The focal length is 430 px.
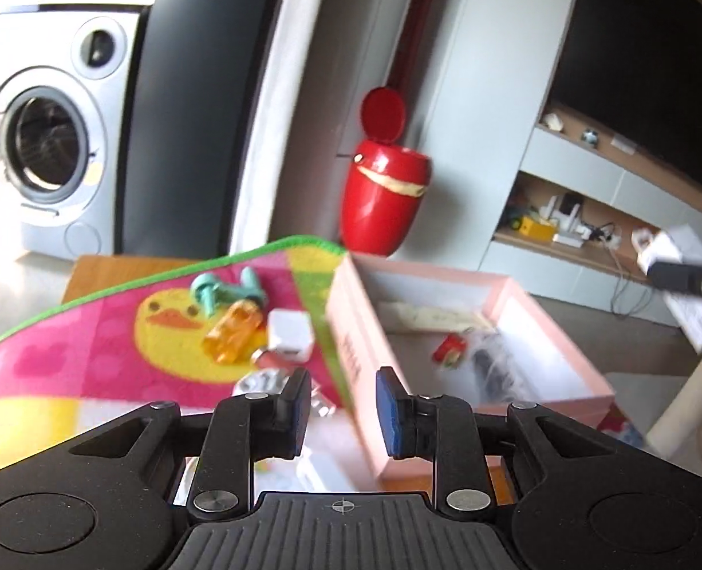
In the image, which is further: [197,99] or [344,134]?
[344,134]

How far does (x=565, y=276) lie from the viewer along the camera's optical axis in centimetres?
197.9

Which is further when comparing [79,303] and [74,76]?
[74,76]

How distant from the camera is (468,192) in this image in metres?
1.725

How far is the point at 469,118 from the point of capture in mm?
1565

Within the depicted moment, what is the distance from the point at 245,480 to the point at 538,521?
0.159ft

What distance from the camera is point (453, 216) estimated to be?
5.822 feet

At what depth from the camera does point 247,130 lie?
3.643 feet

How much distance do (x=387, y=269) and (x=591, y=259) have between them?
6.696 feet

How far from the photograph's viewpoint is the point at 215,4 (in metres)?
0.905

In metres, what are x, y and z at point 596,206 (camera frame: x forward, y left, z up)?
(2.154, -1.418, 0.444)

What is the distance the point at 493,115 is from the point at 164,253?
1330mm

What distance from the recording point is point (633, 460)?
0.207ft

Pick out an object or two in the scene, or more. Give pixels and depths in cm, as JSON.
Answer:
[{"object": "white charger", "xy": [290, 339], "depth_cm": 33.4}, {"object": "orange toy", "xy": [232, 333], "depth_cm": 31.5}, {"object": "teal toy", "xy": [220, 292], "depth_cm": 36.0}, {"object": "open pink box", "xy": [536, 341], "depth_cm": 40.9}, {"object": "duck mat", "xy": [71, 353], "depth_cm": 26.2}]

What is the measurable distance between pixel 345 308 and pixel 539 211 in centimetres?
206.5

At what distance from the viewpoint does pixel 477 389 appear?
1.166 feet

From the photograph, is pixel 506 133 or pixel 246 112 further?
pixel 506 133

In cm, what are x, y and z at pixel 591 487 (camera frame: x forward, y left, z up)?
(5.9, -4.1, -3.5)
